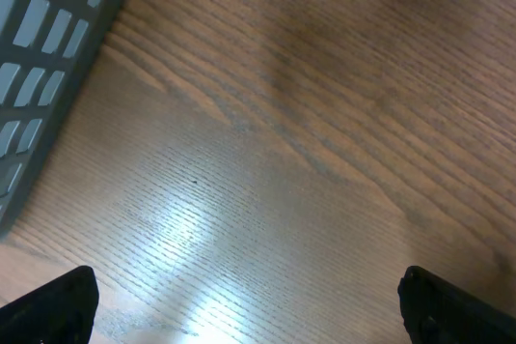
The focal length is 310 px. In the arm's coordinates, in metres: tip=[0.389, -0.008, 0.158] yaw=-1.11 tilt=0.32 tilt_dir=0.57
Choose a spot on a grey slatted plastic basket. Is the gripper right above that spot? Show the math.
Grey slatted plastic basket: at (16, 46)
Spot straight below the gripper: (251, 187)
Offset right in the image ≈ -0.116 m
Offset up in the image ≈ 0.088 m
Image right, in the arm's axes = (cos(yaw), sin(yaw)) = (cos(-1.11), sin(-1.11)) = (0.445, -0.896)
Image up, in the arm's axes = (-sin(yaw), cos(yaw)) = (0.896, 0.445)
Move = offset right × image right + offset up × image up = -0.116 × (0.445, -0.896) + 0.088 × (0.896, 0.445) = (0.027, 0.143) m
Target = tip + move = (0.389, -0.008) + (0.027, 0.143) = (0.416, 0.135) m
Length of the move = √(0.027² + 0.143²) = 0.146 m
Lined up (within 0.02 m)? 0.146 ≥ 0.02, so no
